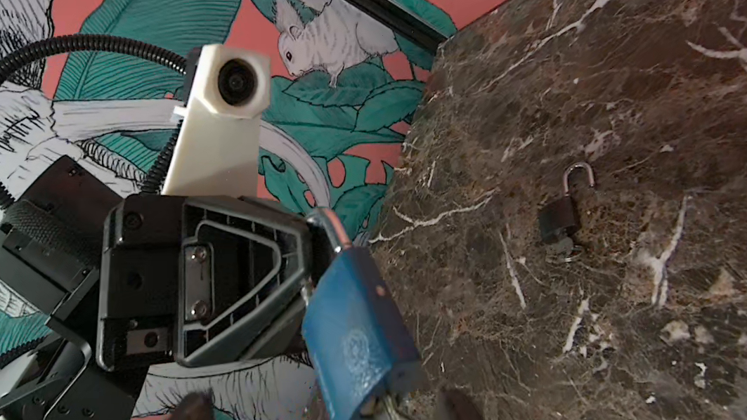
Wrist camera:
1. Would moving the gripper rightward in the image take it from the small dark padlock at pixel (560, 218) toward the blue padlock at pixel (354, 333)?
no
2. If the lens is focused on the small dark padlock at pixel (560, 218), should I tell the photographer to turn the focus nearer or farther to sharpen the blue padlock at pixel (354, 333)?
nearer
